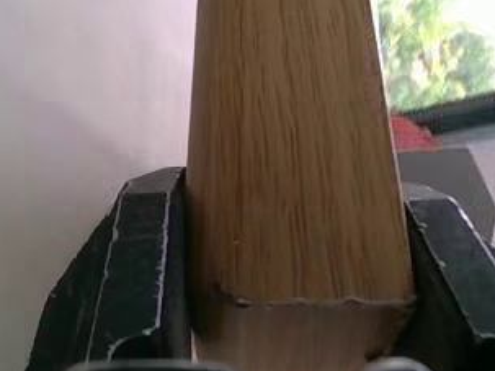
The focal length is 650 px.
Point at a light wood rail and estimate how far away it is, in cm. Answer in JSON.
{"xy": [286, 80], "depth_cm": 8.4}
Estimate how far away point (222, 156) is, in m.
0.082
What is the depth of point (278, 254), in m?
0.076
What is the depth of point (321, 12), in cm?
8.8
